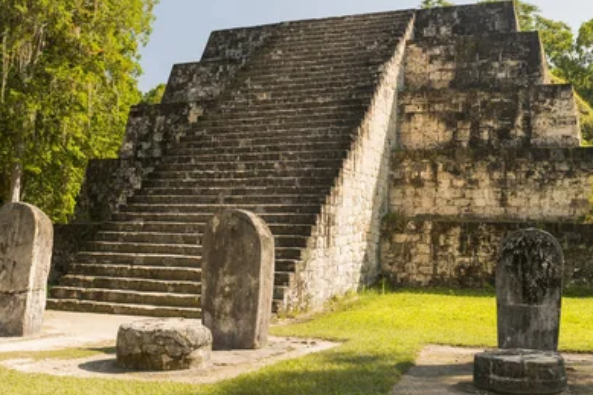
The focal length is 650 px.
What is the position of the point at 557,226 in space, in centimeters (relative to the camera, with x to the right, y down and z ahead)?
(483, 53, 1201)

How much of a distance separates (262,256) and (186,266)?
326 cm

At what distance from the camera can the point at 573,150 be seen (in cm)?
1245

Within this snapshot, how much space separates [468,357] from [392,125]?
791 cm

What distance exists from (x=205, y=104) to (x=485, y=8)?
24.1 feet

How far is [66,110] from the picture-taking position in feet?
57.8

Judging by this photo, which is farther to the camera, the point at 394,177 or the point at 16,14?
the point at 16,14

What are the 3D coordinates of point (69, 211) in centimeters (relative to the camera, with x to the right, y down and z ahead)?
(-695, 41, 2032)

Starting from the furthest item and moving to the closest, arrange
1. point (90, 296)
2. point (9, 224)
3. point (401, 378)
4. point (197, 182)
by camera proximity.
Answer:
1. point (197, 182)
2. point (90, 296)
3. point (9, 224)
4. point (401, 378)

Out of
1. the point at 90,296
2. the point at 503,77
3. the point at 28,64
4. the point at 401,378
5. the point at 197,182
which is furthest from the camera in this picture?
the point at 28,64

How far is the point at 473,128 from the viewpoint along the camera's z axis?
13.5 meters

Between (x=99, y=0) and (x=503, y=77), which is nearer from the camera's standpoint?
(x=503, y=77)

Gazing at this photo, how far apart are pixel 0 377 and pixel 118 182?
27.7 feet

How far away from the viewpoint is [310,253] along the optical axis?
979 centimetres

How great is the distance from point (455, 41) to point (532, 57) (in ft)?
5.74

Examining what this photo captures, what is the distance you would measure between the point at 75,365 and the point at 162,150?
8.58 meters

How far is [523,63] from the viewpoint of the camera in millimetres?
14125

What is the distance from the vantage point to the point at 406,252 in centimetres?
1287

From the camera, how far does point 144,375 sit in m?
5.51

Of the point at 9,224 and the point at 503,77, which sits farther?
the point at 503,77

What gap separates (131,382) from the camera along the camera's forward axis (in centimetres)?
519

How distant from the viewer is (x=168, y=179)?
1233cm

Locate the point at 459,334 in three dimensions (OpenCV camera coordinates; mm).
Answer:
(1929, 1617, 7768)
